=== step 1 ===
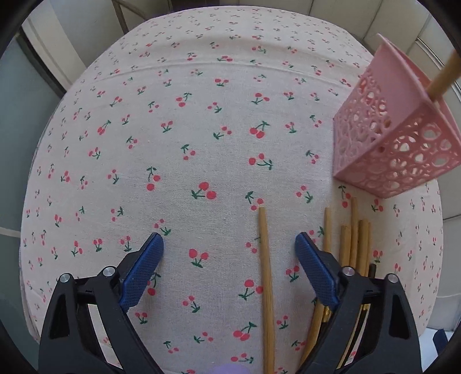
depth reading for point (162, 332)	9.3 cm
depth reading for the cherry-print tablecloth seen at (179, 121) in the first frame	13.9 cm
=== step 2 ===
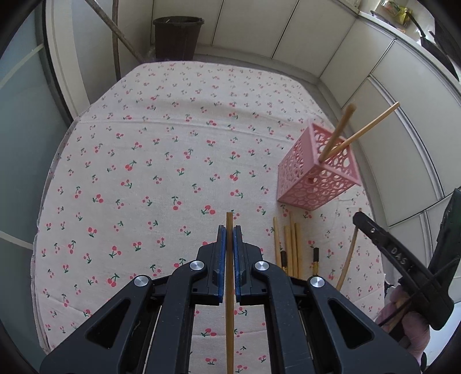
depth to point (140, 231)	19.2 cm
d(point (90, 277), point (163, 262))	10.6 cm
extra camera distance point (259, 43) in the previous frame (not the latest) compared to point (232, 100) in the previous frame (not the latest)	2.4 cm
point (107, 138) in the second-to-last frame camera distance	13.6 cm
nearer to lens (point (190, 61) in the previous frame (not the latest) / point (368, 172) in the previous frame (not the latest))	Point (368, 172) in the previous frame (not the latest)
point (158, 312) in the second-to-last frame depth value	9.8 cm
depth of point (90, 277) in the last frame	14.6 cm
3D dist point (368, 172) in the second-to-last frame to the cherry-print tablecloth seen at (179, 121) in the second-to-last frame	15.5 cm
